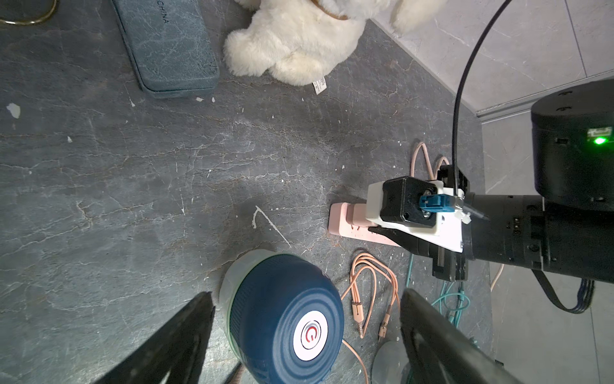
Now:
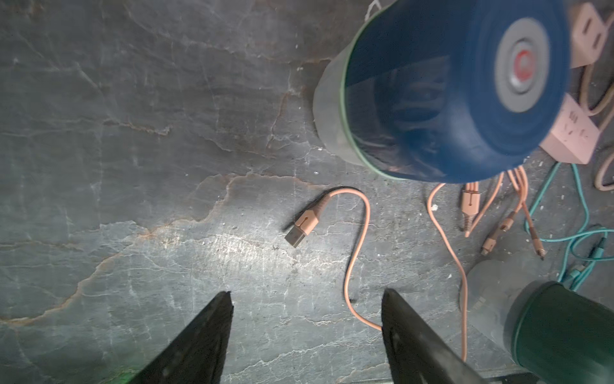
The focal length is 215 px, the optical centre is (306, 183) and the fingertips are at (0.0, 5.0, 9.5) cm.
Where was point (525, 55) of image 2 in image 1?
[311, 328]
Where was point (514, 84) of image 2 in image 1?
[308, 346]
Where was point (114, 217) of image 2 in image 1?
out of view
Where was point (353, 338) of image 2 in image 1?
out of view
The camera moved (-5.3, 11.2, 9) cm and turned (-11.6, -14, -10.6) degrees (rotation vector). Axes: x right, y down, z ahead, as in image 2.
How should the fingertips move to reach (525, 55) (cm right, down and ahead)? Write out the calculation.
In image 1: (311, 328)
Lens distortion: small, but non-square pixels can throw off triangulation
Estimated depth: about 7.9 cm
Right of the camera: about 8.1 cm
Down from the camera: about -4.4 cm
Offset = (right, down, depth) - fingertips = (8.1, -4.4, 7.9) - (0.0, 5.0, 9.5) = (8.1, -9.4, -1.6) cm
Between the fingers? no
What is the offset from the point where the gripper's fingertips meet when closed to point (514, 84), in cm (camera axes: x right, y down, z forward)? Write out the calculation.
In image 1: (308, 346)
Lens distortion: small, but non-square pixels can throw off triangulation
Estimated depth: about 8.0 cm
Right of the camera: about 7.8 cm
Down from the camera: about -3.4 cm
Offset = (right, down, depth) - fingertips = (7.8, -3.4, 8.0) - (0.0, 5.0, 9.5) = (7.8, -8.4, -1.5) cm
Between the fingers? no
